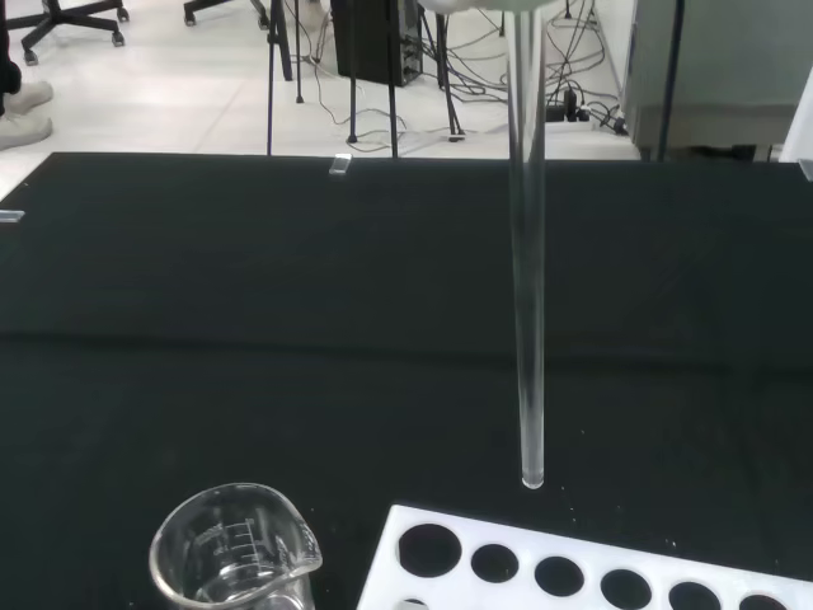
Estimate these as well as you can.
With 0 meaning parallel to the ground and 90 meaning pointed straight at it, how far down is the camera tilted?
Approx. 37 degrees
